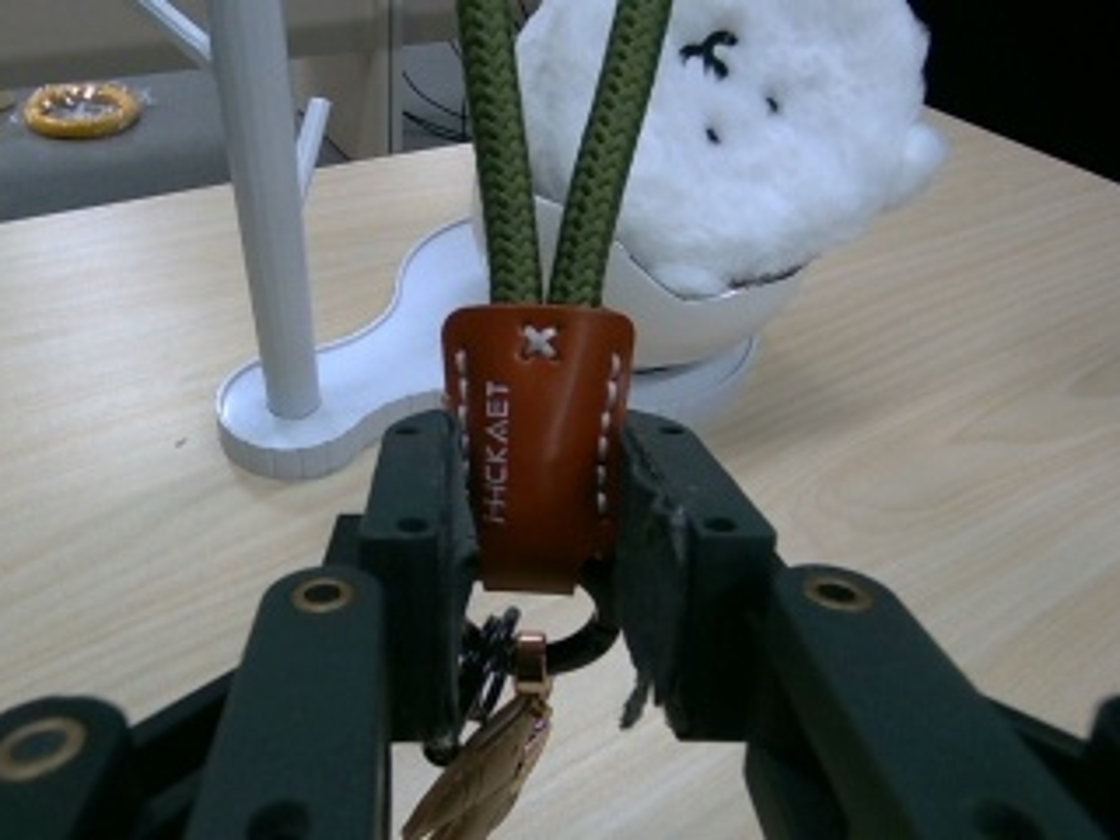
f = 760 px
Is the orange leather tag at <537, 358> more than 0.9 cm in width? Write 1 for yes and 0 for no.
1

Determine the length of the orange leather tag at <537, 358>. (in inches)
close to 1.5 in

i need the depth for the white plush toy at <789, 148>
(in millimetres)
Roughly 266 mm.

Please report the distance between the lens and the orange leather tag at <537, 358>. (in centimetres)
9.6 cm or so.

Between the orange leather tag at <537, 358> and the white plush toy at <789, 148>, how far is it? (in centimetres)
Best guess: 21.8 cm.

